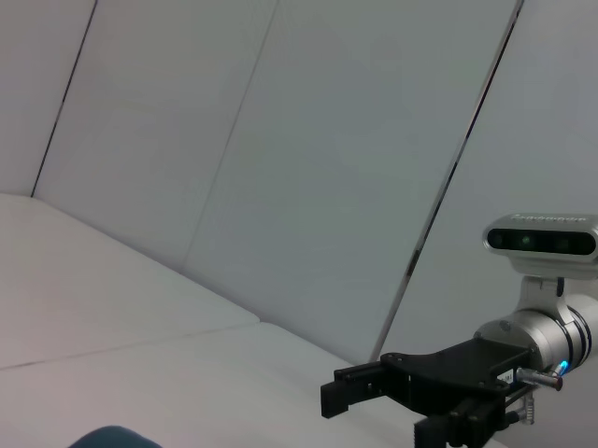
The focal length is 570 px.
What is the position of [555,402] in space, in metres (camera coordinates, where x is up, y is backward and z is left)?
(-0.239, -0.786, -0.359)

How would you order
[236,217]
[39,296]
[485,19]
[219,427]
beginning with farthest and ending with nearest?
1. [236,217]
2. [485,19]
3. [39,296]
4. [219,427]

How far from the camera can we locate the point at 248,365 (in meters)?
0.710

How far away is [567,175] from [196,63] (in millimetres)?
644

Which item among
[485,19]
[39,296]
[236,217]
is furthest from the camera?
[236,217]

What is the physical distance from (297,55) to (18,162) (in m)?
0.574

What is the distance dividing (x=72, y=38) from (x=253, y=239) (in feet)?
1.760

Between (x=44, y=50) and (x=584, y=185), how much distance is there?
93.7 centimetres

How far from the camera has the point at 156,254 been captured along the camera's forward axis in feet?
3.434

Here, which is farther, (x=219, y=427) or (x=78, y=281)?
(x=78, y=281)

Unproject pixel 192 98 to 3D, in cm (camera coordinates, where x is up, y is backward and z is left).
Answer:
(23.6, -103.6, 18.1)

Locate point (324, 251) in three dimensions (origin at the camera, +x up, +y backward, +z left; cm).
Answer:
(-3.8, -92.4, -5.1)

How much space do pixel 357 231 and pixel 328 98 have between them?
22.5cm

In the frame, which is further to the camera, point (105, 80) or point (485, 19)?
point (105, 80)

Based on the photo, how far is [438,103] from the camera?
87.0 cm

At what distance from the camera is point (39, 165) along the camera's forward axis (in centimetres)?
114.3

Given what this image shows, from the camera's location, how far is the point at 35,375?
500 mm

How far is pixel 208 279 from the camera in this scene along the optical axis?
1.001 meters

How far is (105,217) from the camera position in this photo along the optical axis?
3.592 feet

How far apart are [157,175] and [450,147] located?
52.6 cm

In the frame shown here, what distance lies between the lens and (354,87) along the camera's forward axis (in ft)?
3.026

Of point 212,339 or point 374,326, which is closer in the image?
point 212,339

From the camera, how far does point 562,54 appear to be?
31.83 inches
